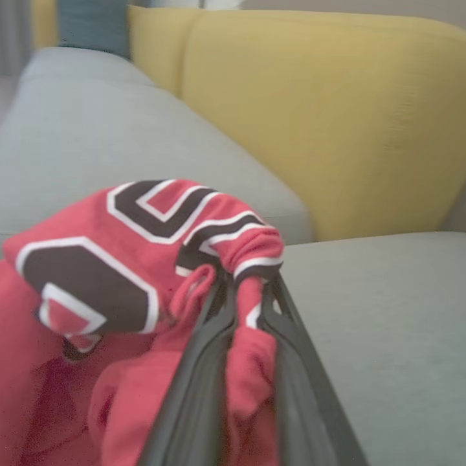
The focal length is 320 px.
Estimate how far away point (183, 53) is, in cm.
134.1
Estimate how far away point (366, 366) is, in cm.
23.9
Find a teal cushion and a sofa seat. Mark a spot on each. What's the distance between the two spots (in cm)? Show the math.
Teal cushion: at (90, 18), depth ≈ 199.7 cm
Sofa seat: at (99, 131), depth ≈ 64.0 cm
Gap in the image plane ≈ 144.2 cm
Depth gap = 199.7 - 64.0 = 135.7 cm
Distance = √(gap in the image plane² + depth gap²) = √(144.2² + 135.7²) = 198.0 cm
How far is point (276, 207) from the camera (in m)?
0.569
